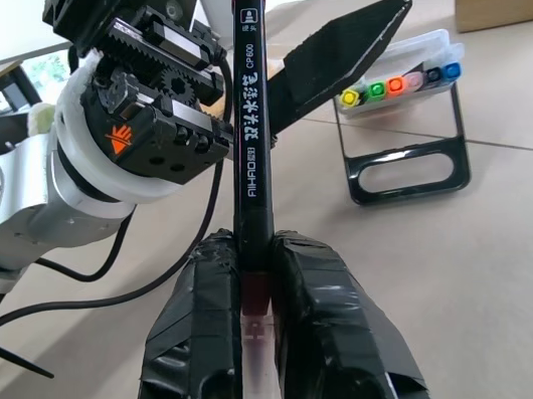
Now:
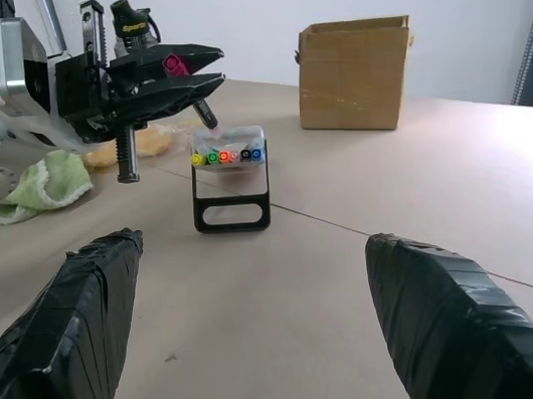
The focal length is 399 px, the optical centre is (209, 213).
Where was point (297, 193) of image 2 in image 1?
[492, 126]
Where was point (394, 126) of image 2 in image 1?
out of view
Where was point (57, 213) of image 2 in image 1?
hidden
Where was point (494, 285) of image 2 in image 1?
on the gripper
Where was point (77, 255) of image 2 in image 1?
on the gripper
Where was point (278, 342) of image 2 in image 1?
out of view
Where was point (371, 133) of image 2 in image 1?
out of view
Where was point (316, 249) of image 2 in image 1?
out of view
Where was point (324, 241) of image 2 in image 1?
out of view
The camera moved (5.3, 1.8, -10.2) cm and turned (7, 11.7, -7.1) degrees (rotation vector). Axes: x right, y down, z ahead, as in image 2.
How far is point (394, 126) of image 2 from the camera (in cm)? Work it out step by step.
Match in image 1: out of view, so can't triangulate
Depth by eye ≈ 53.6 cm
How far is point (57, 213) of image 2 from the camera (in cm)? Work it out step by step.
Match in image 1: hidden, so can't triangulate
Depth by eye ≈ 47.9 cm
